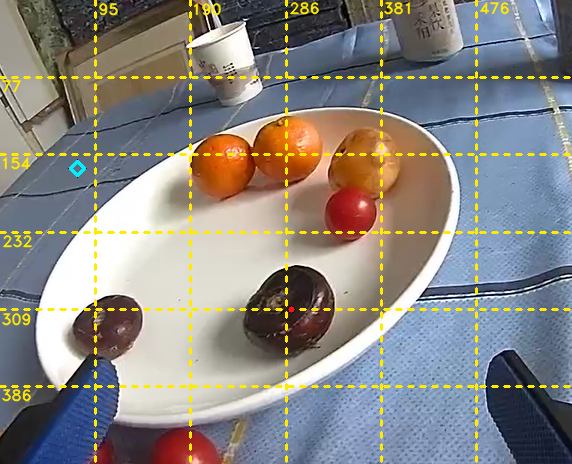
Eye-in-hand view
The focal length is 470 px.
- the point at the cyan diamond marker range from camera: 56.1 centimetres.
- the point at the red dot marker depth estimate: 19.4 centimetres.
